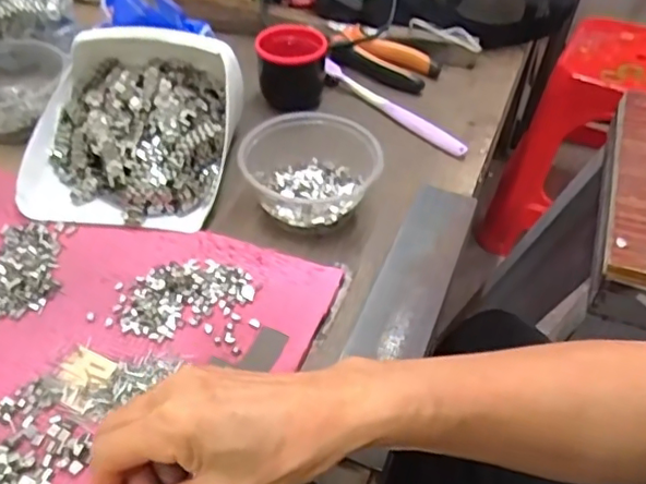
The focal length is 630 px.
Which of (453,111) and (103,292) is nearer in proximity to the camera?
(103,292)

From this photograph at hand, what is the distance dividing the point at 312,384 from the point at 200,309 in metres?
0.138

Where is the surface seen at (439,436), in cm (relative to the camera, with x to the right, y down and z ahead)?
(5.7, 9.5, 30.8)

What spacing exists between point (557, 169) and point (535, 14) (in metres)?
1.099

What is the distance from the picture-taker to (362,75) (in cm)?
63.5

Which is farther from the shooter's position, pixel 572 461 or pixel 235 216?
pixel 235 216

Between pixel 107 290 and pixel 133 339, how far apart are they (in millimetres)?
48

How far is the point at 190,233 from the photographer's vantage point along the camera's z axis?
1.545 ft

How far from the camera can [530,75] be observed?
175.9 cm

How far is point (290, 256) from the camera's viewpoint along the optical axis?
1.485 ft

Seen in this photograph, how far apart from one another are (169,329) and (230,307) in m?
0.041

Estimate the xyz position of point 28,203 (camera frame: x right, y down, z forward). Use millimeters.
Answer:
(-222, -29, 477)

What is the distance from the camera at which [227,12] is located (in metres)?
0.704

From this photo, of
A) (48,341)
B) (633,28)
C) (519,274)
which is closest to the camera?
(48,341)

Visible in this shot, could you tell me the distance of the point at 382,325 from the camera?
422mm

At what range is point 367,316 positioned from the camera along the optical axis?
42.9 cm

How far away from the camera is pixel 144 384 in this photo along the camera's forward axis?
0.374 meters

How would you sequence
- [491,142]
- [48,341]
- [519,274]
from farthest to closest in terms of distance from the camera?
[519,274] → [491,142] → [48,341]

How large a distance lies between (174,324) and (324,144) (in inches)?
7.79

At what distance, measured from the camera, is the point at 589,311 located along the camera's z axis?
559 millimetres

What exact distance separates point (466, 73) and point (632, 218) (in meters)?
0.224

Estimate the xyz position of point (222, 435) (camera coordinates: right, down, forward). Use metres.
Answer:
(-0.045, 0.086, 0.280)

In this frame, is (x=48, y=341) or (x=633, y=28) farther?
(x=633, y=28)
